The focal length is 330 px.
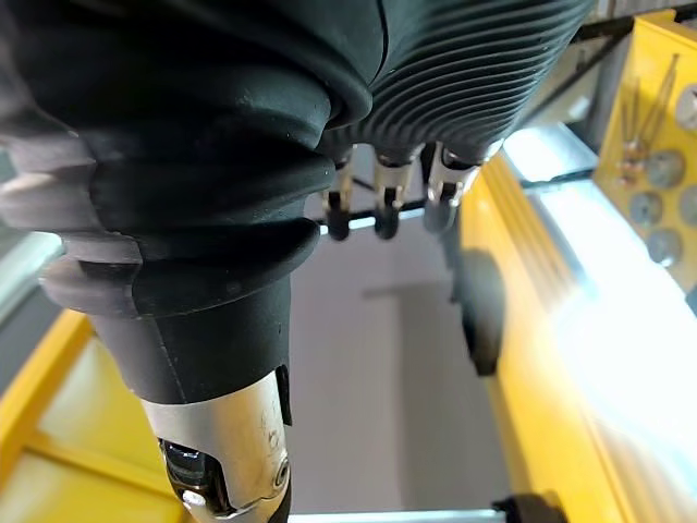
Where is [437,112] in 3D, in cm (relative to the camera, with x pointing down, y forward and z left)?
(-4.8, 9.8, -2.9)

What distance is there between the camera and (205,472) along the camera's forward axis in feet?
0.281

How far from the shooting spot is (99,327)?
0.223ft

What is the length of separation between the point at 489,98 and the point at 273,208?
0.244 ft

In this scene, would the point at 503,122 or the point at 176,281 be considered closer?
the point at 176,281

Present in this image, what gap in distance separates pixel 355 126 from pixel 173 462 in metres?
0.108

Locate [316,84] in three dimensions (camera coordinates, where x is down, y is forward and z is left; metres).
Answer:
(-0.035, 0.061, 0.004)

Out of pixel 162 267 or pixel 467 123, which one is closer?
pixel 162 267

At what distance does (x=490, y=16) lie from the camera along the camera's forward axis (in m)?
0.068

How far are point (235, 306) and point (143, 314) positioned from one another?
1.7 centimetres

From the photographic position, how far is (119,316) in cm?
6.2

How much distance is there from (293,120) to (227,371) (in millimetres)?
56

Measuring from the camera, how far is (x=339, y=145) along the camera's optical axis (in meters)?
0.112

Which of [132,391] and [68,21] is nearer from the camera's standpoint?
[68,21]

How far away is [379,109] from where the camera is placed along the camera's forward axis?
0.095m

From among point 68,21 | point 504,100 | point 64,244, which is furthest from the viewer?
point 504,100

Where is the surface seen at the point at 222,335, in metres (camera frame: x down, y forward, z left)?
(0.013, 0.073, 0.026)

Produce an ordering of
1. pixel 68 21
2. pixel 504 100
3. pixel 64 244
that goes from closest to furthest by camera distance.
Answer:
pixel 68 21 < pixel 64 244 < pixel 504 100

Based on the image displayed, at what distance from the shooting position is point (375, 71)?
7.1 centimetres

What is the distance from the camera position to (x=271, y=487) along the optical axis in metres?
0.100

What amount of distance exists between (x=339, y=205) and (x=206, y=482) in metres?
0.134

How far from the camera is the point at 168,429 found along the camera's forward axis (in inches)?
3.17

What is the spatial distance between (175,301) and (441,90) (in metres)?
0.086
